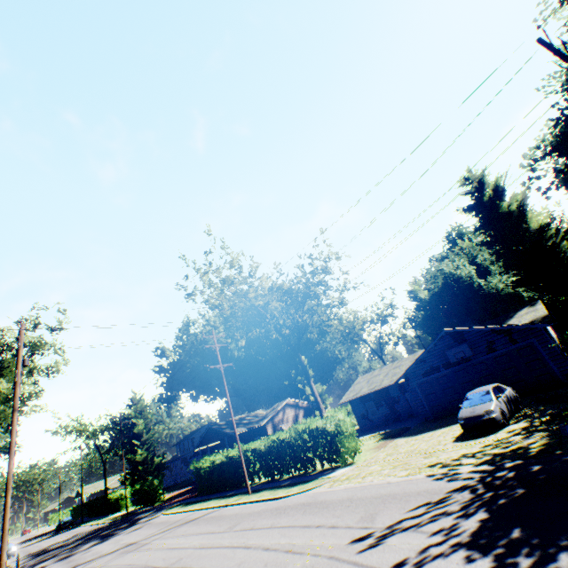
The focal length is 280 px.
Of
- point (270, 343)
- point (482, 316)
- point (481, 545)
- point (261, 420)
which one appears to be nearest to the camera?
point (481, 545)

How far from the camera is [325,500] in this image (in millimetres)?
12031

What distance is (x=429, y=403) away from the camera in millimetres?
22938

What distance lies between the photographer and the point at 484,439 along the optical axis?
12414 millimetres

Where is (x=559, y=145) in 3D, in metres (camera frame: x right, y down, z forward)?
(24.71, -12.38, 25.47)

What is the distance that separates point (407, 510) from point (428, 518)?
40.5 inches

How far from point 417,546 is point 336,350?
219ft

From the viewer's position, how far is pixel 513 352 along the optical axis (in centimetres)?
1945

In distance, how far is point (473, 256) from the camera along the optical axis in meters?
55.0

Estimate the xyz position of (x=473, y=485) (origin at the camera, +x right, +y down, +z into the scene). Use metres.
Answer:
(5.54, 5.90, 8.30)

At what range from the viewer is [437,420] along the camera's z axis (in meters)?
21.3

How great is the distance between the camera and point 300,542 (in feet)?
29.1

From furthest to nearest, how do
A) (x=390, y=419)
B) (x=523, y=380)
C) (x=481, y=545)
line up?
1. (x=390, y=419)
2. (x=523, y=380)
3. (x=481, y=545)

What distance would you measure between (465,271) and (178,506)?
5262cm

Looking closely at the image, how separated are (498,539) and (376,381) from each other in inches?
1107

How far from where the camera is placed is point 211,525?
1502cm

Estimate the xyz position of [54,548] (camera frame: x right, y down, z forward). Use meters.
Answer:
(-24.21, 27.86, 29.97)

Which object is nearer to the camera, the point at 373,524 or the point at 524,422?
the point at 373,524

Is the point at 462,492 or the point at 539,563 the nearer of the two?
the point at 539,563

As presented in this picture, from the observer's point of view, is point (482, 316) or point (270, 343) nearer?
point (482, 316)

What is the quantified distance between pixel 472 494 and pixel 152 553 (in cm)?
1505

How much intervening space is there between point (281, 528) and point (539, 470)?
8.67 m

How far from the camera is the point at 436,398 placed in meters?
22.6
